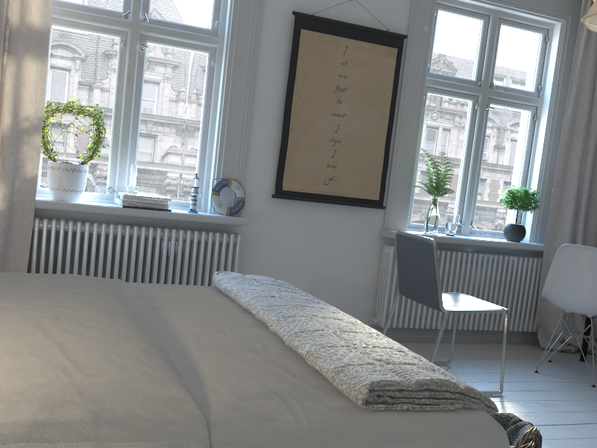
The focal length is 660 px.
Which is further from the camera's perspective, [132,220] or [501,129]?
[501,129]

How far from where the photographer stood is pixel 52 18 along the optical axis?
12.2ft

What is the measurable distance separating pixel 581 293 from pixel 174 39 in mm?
2845

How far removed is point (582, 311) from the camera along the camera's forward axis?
3.93 metres

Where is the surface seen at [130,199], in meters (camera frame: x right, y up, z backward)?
(-0.94, 0.14, -3.71)

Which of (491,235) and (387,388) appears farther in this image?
(491,235)

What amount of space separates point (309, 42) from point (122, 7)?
111 cm

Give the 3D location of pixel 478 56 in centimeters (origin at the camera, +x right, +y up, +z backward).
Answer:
(127, 118, -468)

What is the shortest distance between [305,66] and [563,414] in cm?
246

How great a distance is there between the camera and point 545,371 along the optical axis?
410 centimetres

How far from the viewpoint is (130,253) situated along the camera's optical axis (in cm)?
386

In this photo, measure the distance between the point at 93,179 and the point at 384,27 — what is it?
207 centimetres

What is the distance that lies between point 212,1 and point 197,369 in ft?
9.90

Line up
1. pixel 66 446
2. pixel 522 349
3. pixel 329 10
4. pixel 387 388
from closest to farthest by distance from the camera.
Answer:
pixel 66 446
pixel 387 388
pixel 329 10
pixel 522 349

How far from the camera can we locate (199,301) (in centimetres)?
228

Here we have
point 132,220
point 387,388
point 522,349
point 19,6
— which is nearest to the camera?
point 387,388

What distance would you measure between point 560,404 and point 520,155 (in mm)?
2098

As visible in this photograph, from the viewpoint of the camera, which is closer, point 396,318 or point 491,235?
point 396,318

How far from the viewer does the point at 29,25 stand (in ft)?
11.2

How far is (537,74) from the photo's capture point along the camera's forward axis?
487 cm

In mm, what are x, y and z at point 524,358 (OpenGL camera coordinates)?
(1519, -902, -4396)

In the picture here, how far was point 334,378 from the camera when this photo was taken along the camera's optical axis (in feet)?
4.92

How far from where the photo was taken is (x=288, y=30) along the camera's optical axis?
4087 millimetres
